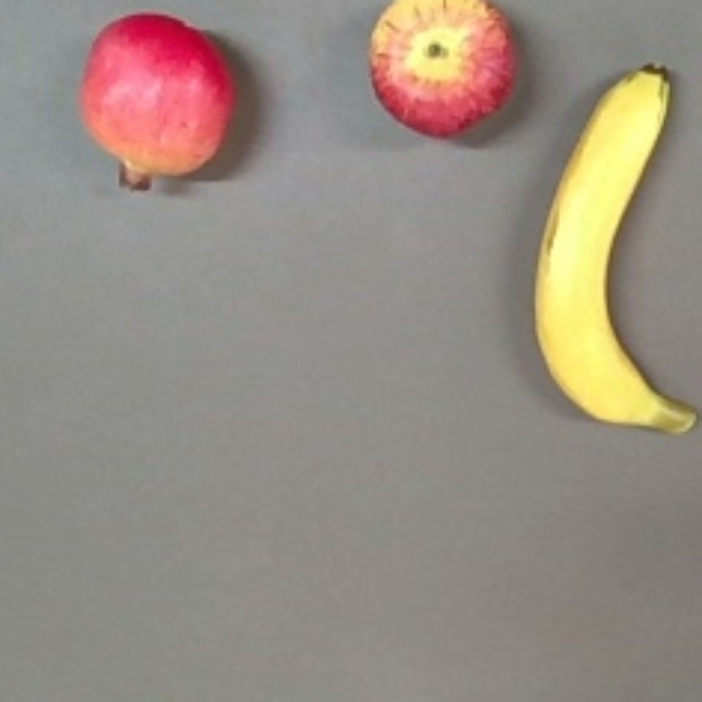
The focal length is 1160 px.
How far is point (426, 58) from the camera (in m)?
0.554
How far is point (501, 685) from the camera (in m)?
0.680
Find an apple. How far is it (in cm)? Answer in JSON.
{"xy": [441, 58], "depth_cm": 55.4}
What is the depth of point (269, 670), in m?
0.689
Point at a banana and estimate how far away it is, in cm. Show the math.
Location: (599, 248)
Edges: (594, 106), (620, 424)
Apparent size = sqrt((620 - 594)**2 + (424 - 106)**2) = 319 px
Real size ~ 16.5 cm
Distance from the camera = focal length * real size / apparent size = 1160 * 16.5 / 319 = 60.0 cm
